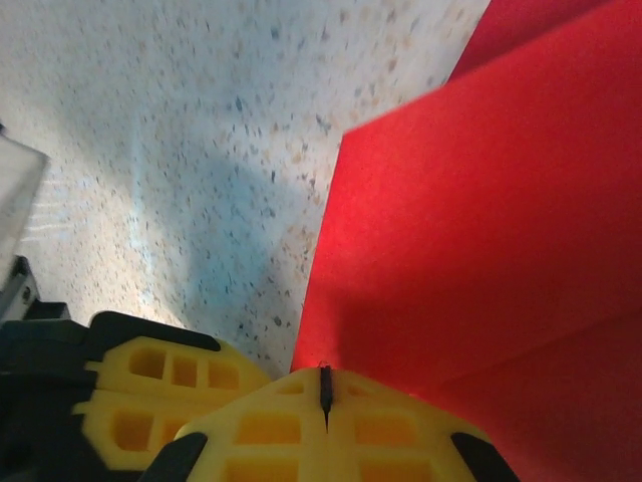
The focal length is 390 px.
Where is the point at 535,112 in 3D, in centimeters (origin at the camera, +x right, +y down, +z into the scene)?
(3.6, -2.2, 6.6)

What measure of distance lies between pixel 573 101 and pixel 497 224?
0.074 ft

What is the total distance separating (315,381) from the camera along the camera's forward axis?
0.271 ft

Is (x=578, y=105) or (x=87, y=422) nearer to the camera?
(x=578, y=105)

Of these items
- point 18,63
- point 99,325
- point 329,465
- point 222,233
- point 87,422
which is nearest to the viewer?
point 329,465

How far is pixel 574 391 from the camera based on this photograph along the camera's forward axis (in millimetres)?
68

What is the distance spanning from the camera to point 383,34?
9.1 centimetres

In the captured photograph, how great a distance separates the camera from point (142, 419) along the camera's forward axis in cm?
10.0

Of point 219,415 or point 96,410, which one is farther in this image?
point 96,410

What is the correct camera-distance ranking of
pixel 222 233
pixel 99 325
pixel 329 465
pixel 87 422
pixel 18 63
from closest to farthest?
pixel 329 465 < pixel 87 422 < pixel 99 325 < pixel 222 233 < pixel 18 63

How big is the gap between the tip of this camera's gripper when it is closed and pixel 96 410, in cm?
5.7

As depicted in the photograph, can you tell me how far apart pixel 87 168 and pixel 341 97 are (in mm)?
218

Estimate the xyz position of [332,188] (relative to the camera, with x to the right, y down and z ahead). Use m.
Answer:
(0.003, -0.016, 0.108)

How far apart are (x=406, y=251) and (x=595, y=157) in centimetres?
3.7

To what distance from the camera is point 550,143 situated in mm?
64

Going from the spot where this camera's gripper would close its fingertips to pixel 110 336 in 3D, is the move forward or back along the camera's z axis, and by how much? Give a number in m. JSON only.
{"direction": "forward", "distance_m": 0.020}

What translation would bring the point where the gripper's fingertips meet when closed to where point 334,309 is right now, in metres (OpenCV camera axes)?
(0.002, -0.017, 0.013)

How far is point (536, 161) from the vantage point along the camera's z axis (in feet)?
0.22

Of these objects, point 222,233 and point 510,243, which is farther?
point 222,233

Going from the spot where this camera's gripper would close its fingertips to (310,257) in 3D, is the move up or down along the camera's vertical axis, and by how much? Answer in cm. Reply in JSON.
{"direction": "up", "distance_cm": 3.1}

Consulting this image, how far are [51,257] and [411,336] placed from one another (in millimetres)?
383

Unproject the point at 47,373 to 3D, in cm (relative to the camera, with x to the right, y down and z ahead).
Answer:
(-6.8, 3.2, 9.6)

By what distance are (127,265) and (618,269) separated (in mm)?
228

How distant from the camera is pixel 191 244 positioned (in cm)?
16.9

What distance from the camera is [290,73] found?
11.4 cm

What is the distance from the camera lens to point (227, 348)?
0.13 metres
